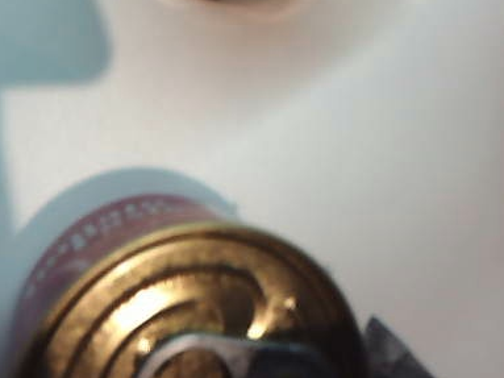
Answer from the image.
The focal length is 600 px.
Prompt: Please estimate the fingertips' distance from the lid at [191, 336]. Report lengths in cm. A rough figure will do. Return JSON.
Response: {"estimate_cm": 1}

